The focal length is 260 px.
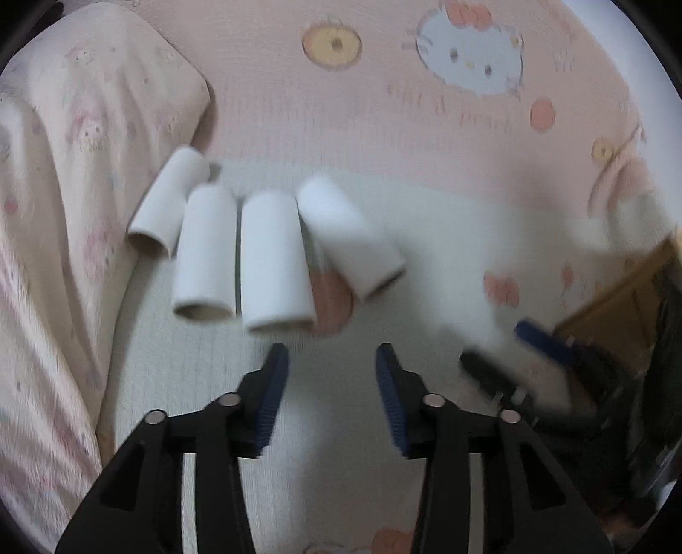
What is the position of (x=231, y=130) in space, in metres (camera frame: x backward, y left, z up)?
(-0.262, 0.128, 0.184)

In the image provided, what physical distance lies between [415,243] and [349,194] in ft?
0.28

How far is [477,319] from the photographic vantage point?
0.757 feet

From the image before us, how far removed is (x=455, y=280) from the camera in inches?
9.73

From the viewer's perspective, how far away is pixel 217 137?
0.857 feet

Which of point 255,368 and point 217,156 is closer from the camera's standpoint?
point 255,368

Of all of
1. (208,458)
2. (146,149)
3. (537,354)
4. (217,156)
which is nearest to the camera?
(208,458)

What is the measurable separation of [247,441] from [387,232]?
230 millimetres

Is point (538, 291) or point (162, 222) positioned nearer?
point (162, 222)

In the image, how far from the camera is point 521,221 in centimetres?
33.8

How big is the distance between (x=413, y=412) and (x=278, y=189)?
241mm

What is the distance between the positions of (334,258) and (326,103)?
20.7cm

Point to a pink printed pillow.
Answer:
(81,179)

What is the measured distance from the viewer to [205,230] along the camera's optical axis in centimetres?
17.6

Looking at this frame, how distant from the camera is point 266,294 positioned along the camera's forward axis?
0.572 ft

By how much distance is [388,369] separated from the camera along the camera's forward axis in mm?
97

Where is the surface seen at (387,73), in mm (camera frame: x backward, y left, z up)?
(-255, -65, 269)

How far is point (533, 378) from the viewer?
8.21 inches
